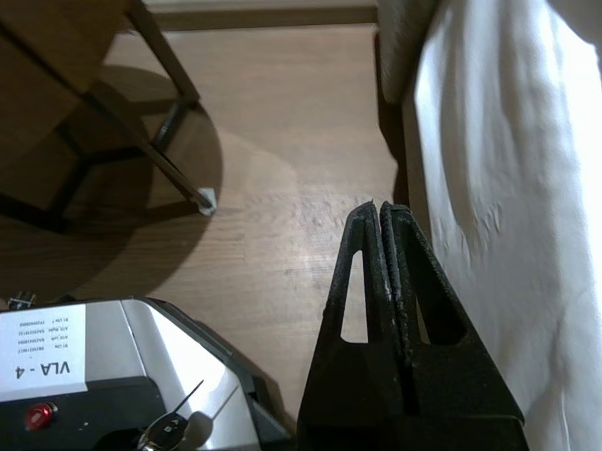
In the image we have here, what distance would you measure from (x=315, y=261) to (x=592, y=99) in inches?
24.21

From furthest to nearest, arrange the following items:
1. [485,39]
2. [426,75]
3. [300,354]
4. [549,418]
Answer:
1. [300,354]
2. [426,75]
3. [485,39]
4. [549,418]

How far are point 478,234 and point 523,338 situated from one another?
0.102 meters

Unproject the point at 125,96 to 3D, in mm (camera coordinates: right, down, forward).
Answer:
(-378, -279, 899)

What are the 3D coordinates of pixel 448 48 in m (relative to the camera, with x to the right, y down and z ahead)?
(0.150, -0.180, 0.397)

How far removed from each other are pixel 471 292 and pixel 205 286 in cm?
55.8

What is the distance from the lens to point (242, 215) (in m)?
0.827

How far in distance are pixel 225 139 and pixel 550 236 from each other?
2.459 ft

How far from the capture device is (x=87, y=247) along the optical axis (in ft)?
2.744

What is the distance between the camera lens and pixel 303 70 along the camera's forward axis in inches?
35.95

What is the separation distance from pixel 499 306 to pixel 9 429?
22.61 inches

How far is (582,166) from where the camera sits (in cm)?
20.6

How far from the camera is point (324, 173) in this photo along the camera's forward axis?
836mm

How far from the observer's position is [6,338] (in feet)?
1.734

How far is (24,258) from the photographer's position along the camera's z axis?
84.4cm

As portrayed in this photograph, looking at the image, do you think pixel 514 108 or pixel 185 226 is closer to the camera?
pixel 514 108

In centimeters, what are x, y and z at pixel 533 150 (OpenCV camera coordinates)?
(14.7, -4.7, 24.2)

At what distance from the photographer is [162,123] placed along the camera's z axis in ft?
2.852

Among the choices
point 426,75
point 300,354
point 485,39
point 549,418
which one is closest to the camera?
point 549,418

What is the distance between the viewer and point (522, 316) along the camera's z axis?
0.256 metres

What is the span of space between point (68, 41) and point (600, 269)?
401 millimetres

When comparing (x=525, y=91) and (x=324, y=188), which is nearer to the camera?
(x=525, y=91)

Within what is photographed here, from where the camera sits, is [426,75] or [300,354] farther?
[300,354]
